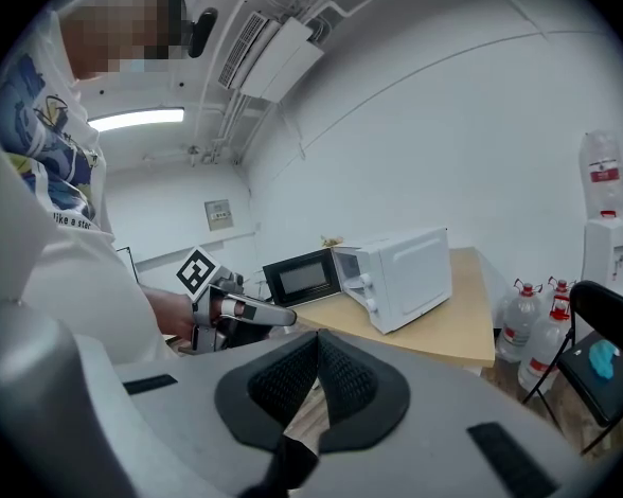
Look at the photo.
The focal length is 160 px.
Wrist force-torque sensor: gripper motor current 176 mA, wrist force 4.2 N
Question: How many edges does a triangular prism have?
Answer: Nine

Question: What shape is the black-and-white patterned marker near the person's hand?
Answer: Square

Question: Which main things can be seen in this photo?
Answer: Microwave, table, person, grippers, water bottles, chair

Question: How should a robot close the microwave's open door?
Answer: Push the door gently along its hinge's swing until it latches, keeping fingers clear of the gap.

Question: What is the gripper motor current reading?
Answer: The gripper motor current is 176 mA.

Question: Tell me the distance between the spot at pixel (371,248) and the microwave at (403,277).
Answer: My estimate is 0.11 m.

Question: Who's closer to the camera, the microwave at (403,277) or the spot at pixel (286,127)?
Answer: The microwave at (403,277), I think.

